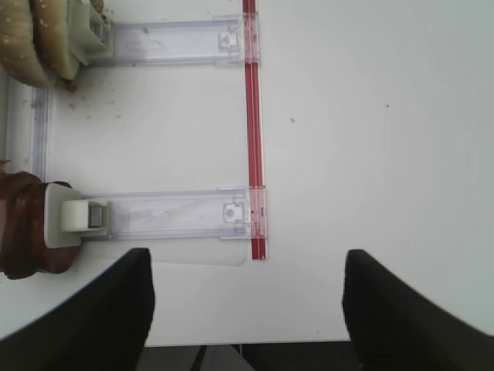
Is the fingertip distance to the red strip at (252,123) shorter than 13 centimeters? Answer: nope
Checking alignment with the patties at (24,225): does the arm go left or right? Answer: left
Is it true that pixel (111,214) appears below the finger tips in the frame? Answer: nope
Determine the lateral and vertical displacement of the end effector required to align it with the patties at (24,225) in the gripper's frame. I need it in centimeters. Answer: left: 13.3 / down: 3.7
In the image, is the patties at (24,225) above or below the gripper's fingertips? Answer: above
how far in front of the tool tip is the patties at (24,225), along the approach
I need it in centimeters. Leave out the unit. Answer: 10.1
